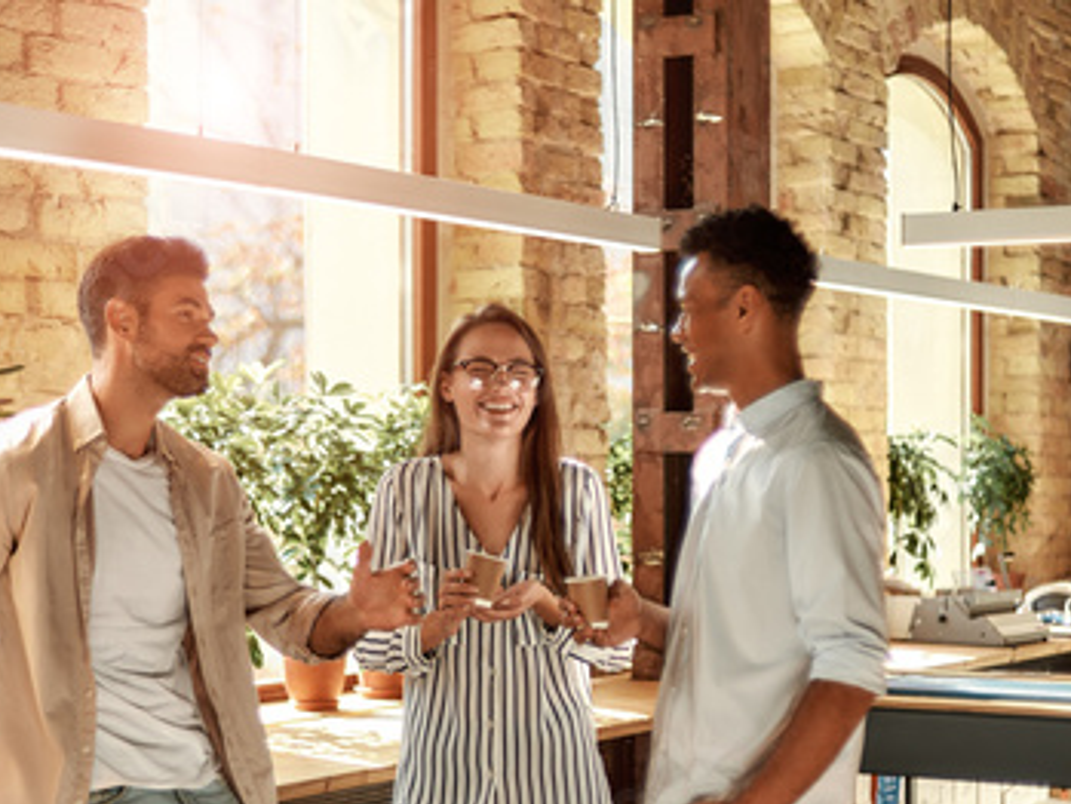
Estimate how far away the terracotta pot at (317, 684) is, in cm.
475.4
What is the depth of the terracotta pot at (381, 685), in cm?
504.7
